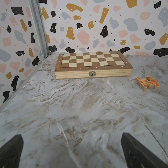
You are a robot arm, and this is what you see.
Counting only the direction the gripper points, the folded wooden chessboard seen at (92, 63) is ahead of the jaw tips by 26.1 cm.
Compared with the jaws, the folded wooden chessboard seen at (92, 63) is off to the right.
